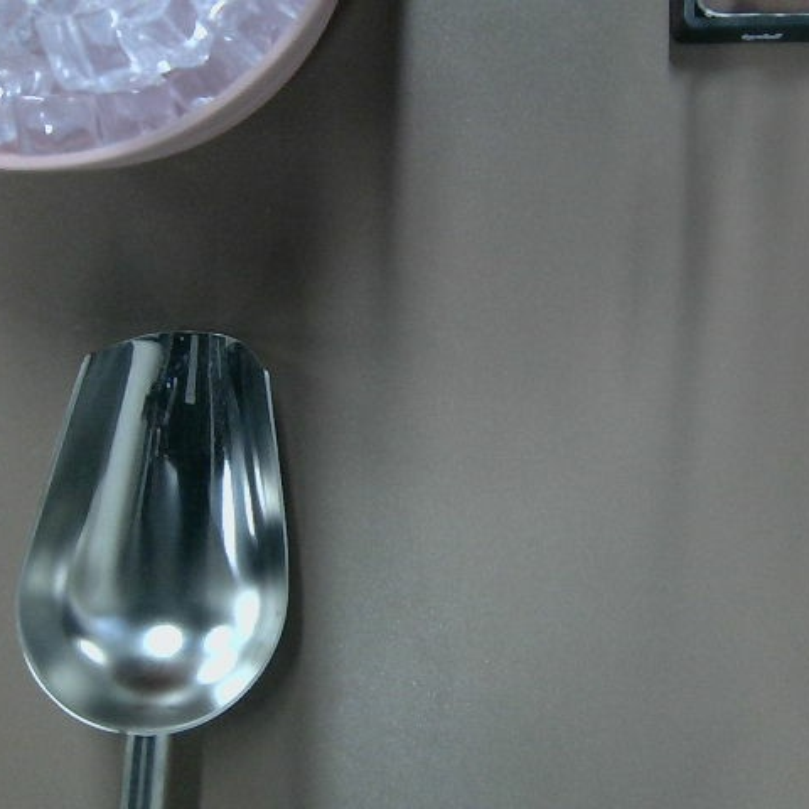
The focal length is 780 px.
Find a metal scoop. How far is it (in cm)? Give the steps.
Position in the image: (154, 582)
Endpoints: (115, 730), (226, 337)
Apparent span = √((226 - 115)² + (730 - 337)²) = 408 px
True span ≈ 15.4 cm
Depth = focal length · true span / apparent span = 780 · 15.4 / 408 = 29.4 cm
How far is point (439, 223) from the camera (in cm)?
31.9
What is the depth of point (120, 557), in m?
0.298
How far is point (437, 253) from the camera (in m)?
0.320
